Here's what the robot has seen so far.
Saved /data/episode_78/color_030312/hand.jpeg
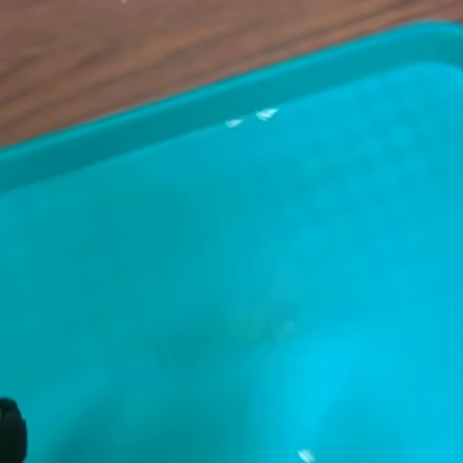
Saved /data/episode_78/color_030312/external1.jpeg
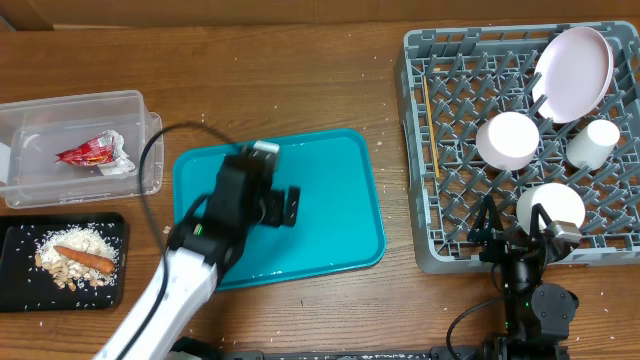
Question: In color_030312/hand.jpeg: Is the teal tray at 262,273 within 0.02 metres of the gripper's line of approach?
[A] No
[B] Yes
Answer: [A]

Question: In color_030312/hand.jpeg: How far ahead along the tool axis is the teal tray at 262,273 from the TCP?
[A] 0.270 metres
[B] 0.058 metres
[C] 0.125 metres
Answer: [C]

